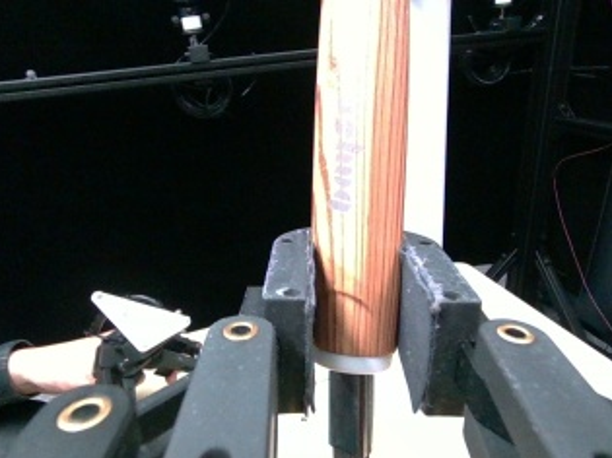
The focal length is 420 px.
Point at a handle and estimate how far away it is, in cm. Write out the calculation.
Location: (360, 185)
Endpoints: (314, 184), (405, 187)
Apparent size = √((405 - 314)² + (187 - 184)²) = 91 px
Actual size ≈ 2.0 cm
Distance from the camera = focal length × actual size / apparent size = 420 × 2.0 / 91 = 9.2 cm
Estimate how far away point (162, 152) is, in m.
1.084
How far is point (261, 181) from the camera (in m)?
1.190
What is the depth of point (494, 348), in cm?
6.5
